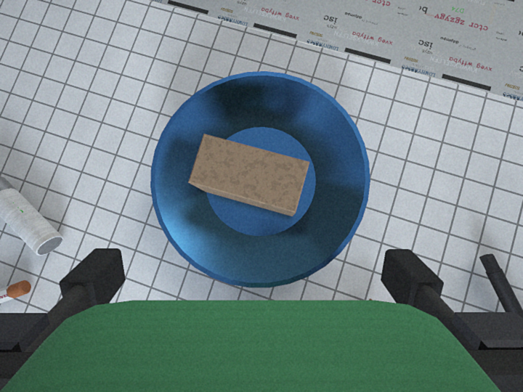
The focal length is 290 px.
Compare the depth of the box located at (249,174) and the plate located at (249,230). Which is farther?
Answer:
Farther: the plate
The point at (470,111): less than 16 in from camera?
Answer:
yes
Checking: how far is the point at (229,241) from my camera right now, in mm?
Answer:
I'd estimate 196 mm.
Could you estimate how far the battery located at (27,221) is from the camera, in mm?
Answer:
It's roughly 198 mm from the lens.
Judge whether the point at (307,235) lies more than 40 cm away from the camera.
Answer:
no
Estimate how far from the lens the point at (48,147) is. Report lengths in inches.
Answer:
Estimated at 8.7 in.
